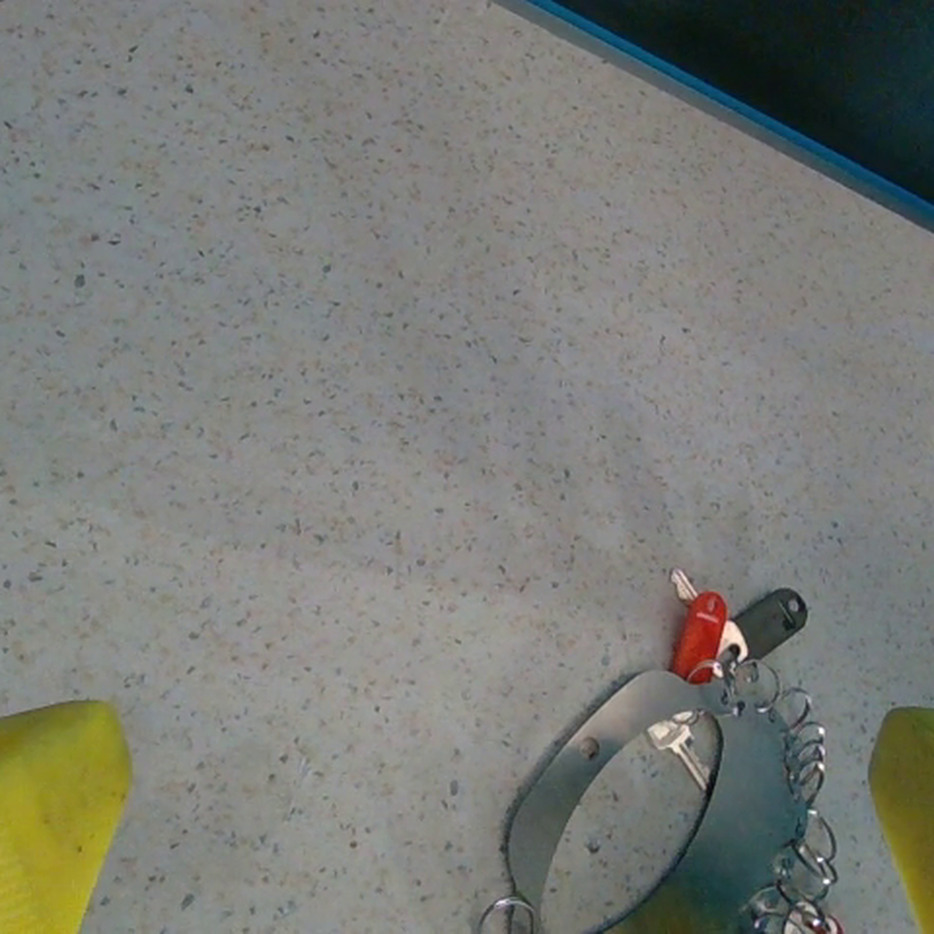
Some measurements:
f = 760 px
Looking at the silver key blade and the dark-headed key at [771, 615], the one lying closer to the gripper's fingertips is the silver key blade.
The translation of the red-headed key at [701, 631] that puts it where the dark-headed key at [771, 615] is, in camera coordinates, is 4 cm to the right, 0 cm up and 2 cm forward.
